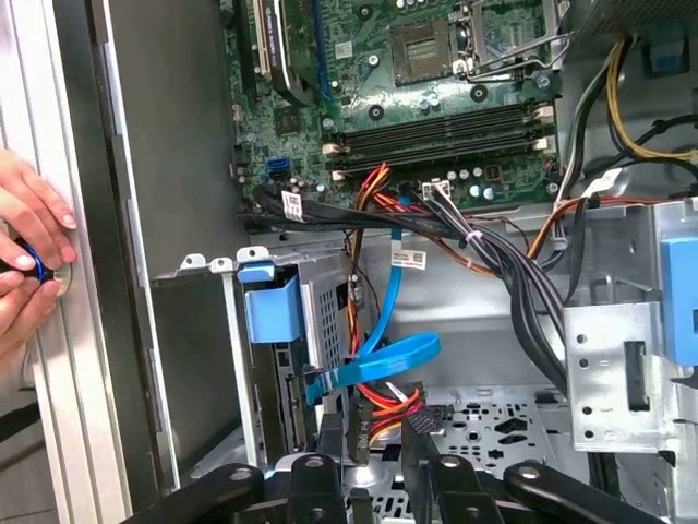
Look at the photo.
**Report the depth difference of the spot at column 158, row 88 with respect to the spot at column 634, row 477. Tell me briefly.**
By about 0.059 meters.

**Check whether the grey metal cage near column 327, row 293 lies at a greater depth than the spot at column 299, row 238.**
No

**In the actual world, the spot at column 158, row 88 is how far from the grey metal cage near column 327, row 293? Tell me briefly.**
About 0.158 meters.

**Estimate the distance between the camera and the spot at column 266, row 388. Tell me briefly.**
Depth: 0.222 meters.

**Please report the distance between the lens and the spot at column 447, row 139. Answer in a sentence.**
That's 0.313 meters.

